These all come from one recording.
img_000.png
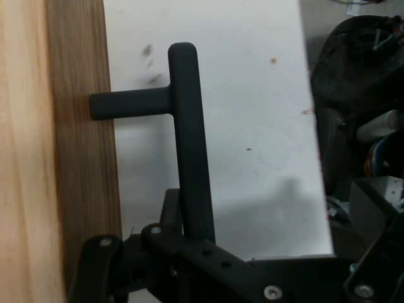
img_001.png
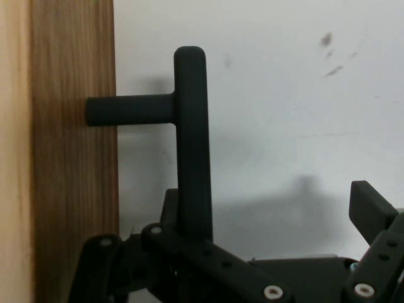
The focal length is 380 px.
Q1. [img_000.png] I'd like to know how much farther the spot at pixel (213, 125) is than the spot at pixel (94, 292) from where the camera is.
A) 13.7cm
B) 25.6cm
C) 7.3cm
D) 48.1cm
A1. A

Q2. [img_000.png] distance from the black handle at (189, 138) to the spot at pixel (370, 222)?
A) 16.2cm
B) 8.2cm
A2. B

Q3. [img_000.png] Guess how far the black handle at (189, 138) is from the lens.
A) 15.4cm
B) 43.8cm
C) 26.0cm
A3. A

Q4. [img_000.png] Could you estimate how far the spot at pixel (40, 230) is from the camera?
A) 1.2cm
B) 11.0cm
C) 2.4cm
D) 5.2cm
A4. B

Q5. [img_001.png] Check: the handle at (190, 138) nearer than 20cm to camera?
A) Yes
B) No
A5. A

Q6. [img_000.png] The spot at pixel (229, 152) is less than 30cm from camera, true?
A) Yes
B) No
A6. A

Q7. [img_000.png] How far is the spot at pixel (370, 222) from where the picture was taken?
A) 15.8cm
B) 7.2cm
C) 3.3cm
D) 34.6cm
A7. A

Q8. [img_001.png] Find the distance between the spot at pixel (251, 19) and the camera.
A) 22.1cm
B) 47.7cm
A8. A

